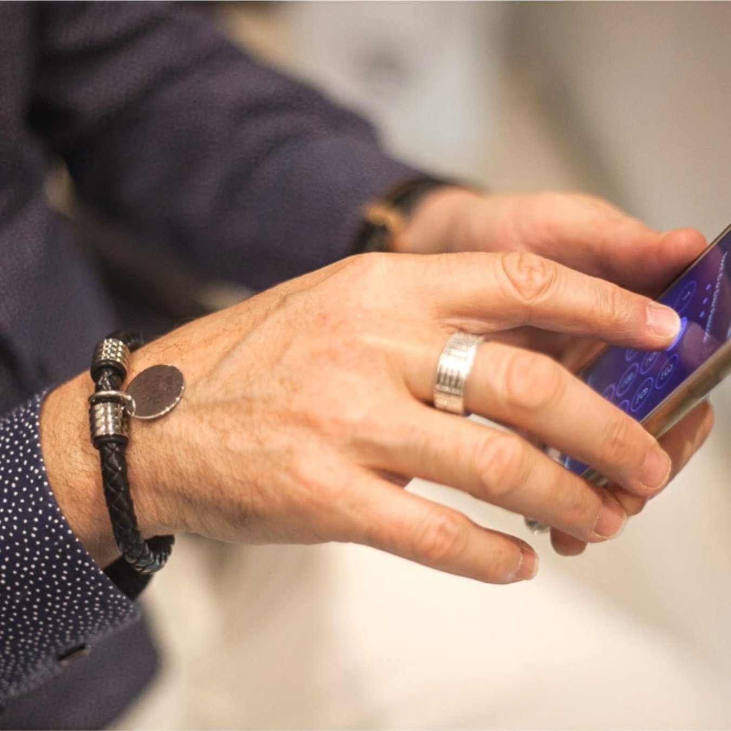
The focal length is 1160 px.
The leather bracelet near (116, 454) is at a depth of 0.310 m.
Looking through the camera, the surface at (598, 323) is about 0.305 m away.
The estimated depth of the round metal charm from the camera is 0.319 m.
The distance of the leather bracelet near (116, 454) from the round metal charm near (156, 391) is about 0.021 m.
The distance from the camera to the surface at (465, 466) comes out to 0.291 m.
